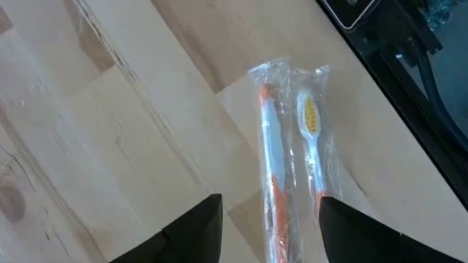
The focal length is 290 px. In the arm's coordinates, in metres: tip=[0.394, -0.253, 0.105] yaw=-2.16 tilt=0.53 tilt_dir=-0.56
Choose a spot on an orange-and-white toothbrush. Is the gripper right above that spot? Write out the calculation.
Orange-and-white toothbrush: at (307, 108)
Where the gripper would land: (264, 214)
Gap right in the picture ~ 0.027 m
Gap up in the picture ~ 0.066 m
Picture right, in the arm's axes = (cos(yaw), sin(yaw)) = (cos(-2.16), sin(-2.16)) = (-0.556, -0.831)
Picture up, in the arm's axes = (-sin(yaw), cos(yaw)) = (0.831, -0.556)
Move = gap right * picture right + gap up * picture up = 0.027 * (-0.556, -0.831) + 0.066 * (0.831, -0.556) = (0.040, -0.059) m
New position = tip + move = (0.394, -0.253) + (0.040, -0.059) = (0.434, -0.312) m
Distance to move = sqrt(0.040**2 + (-0.059)**2) = 0.071 m
Lined up (within 0.02 m)? 0.071 >= 0.02, so no
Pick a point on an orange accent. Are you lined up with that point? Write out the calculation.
Orange accent: at (281, 227)
Where the gripper would land: (264, 214)
Gap right in the picture ~ 0.011 m
Gap up in the picture ~ -0.009 m
Picture right, in the arm's axes = (cos(yaw), sin(yaw)) = (cos(-2.16), sin(-2.16)) = (-0.556, -0.831)
Picture up, in the arm's axes = (-sin(yaw), cos(yaw)) = (0.831, -0.556)
Move = gap right * picture right + gap up * picture up = 0.011 * (-0.556, -0.831) + (-0.009) * (0.831, -0.556) = (-0.014, -0.004) m
New position = tip + move = (0.394, -0.253) + (-0.014, -0.004) = (0.380, -0.257) m
Distance to move = sqrt((-0.014)**2 + (-0.004)**2) = 0.015 m
Lined up (within 0.02 m)? 0.015 < 0.02, so yes
